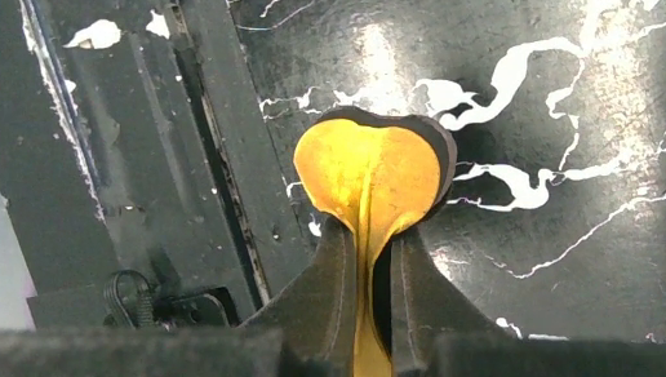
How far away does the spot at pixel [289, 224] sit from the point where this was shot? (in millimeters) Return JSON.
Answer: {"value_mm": 259}
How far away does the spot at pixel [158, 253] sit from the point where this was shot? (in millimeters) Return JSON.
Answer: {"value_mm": 284}
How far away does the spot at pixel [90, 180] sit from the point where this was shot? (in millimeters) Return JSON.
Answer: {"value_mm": 284}
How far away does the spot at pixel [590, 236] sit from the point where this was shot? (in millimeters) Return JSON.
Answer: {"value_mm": 218}
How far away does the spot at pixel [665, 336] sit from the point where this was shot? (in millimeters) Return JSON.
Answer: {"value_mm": 217}
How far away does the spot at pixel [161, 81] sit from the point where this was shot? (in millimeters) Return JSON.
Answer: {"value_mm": 264}
